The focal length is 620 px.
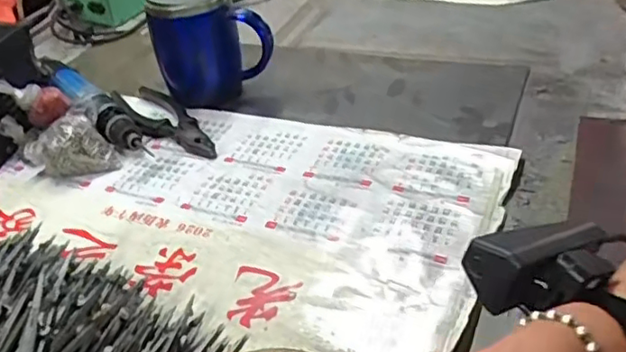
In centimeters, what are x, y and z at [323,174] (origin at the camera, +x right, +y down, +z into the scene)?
(0.9, -0.1, 53.3)

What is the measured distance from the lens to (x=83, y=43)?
2.632 feet

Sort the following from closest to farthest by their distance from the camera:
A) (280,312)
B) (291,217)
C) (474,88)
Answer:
(280,312) < (291,217) < (474,88)

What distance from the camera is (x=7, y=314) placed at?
377mm

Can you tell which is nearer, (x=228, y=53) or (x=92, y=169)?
(x=92, y=169)

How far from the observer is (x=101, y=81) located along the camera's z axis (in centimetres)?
73.6

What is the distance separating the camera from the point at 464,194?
0.489 metres

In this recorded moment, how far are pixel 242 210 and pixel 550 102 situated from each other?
31.3 centimetres

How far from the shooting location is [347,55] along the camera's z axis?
72.1cm

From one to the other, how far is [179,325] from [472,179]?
25.6 cm

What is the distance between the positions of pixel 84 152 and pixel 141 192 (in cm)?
6.8

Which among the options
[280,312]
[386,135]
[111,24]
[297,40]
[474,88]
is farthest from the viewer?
[111,24]

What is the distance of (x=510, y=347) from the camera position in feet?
0.766

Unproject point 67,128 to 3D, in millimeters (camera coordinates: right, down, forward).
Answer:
(-220, -42, 554)

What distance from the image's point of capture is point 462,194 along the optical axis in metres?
0.489

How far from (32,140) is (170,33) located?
16.4 cm

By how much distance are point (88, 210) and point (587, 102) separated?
46.2 cm

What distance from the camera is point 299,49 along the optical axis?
29.21 inches

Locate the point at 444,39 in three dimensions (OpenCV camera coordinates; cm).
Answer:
(15.2, -15.9, 72.0)

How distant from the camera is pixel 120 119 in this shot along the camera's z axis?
1.940 ft

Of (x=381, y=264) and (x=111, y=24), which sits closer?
(x=381, y=264)

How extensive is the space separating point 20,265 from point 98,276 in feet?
0.160

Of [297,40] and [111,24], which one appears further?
[111,24]
